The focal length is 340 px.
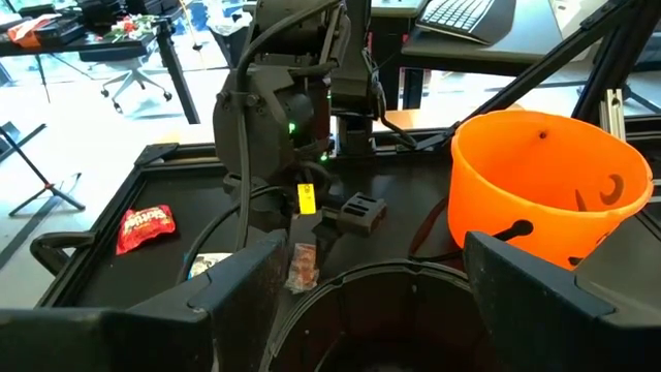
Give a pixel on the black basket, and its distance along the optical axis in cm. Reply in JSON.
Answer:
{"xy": [340, 311], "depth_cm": 25.4}

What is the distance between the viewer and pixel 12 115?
8.596 feet

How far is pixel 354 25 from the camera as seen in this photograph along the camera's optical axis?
426 millimetres

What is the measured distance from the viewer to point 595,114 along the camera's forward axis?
19.40 inches

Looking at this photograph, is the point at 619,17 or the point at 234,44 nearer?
the point at 619,17

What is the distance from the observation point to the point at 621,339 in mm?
51

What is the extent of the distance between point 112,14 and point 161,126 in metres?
0.90

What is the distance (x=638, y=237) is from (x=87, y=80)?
3866mm

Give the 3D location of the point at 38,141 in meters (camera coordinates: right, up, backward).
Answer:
(-2.088, 0.340, -2.343)

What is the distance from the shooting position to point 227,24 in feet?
9.09

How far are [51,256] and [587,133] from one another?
0.67 metres

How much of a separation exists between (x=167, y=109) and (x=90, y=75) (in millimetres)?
990

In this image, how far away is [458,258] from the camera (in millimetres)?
402

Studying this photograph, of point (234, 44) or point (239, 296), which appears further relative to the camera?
point (234, 44)

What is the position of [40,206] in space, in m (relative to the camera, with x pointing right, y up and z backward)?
(-1.602, -0.093, -1.809)

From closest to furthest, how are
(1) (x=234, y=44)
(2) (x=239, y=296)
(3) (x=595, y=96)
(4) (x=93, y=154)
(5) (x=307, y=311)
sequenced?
(2) (x=239, y=296) < (5) (x=307, y=311) < (3) (x=595, y=96) < (4) (x=93, y=154) < (1) (x=234, y=44)

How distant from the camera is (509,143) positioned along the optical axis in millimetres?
411

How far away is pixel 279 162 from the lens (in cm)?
24.9
